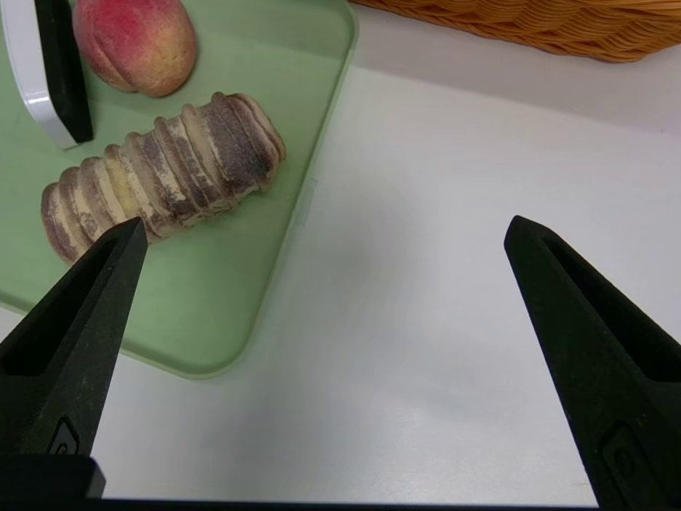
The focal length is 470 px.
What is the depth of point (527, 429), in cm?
25.6
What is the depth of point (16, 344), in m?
0.084
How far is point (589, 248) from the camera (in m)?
0.272
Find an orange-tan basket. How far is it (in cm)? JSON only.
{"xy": [578, 24], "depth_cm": 25.9}
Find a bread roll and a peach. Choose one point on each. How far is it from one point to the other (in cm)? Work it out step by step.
Bread roll: pixel (171, 170), depth ≈ 26.9 cm
Peach: pixel (138, 38), depth ≈ 27.0 cm
Gap in the image plane ≈ 7.9 cm
Depth gap = 27.0 − 26.9 = 0.1 cm
Straight-line distance = √(gap in the image plane² + depth gap²) = √(7.9² + 0.1²) = 7.9 cm
